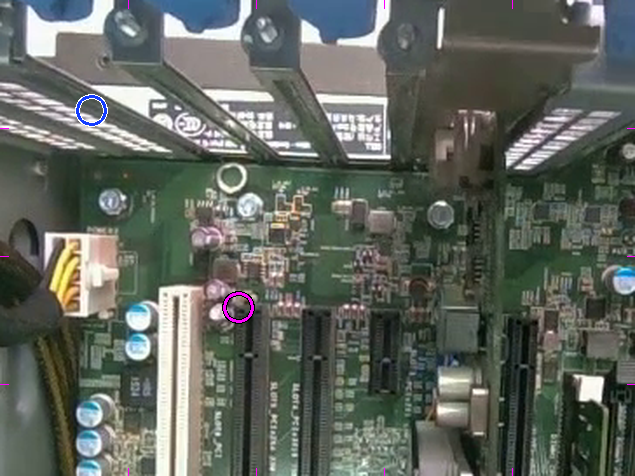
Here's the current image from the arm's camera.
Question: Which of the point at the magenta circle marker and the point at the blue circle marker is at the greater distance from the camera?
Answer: point at the magenta circle marker

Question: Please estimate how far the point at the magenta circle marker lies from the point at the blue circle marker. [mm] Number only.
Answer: 81

